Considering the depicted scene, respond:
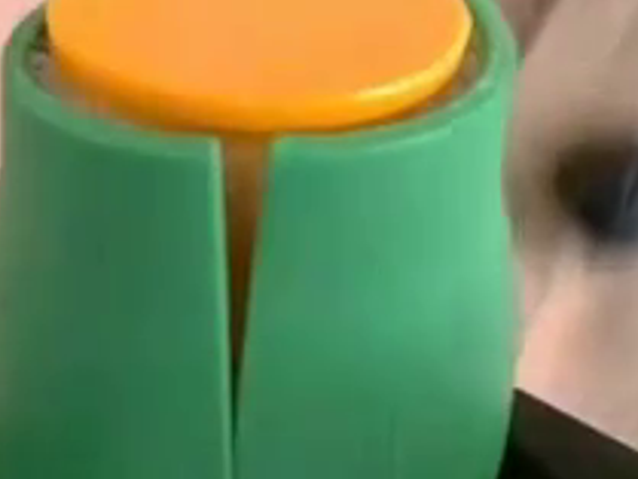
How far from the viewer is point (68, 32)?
6.9 centimetres

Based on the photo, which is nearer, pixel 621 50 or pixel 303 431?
pixel 303 431

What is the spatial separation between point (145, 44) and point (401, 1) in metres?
0.020

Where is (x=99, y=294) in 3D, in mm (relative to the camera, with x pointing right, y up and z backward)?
(-15, -4, -66)

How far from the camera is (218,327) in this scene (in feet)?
0.217

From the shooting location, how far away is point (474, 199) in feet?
0.238

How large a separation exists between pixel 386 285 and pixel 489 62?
0.063ft

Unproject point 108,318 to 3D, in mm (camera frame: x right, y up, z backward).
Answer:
(-14, -5, -66)

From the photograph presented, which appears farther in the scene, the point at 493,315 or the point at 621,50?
the point at 621,50

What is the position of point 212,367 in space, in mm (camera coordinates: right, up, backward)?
(-7, -9, -67)

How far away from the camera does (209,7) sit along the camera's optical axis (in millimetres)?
74

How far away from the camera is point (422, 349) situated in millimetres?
72

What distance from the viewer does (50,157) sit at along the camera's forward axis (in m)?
0.065

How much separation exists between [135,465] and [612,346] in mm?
153

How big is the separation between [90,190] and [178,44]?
0.013 meters

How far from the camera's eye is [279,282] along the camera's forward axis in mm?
66

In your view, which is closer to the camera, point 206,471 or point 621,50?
point 206,471

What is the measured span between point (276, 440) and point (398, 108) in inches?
0.96

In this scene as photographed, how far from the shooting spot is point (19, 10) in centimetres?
19.1

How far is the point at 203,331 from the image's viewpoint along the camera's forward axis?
2.59 inches
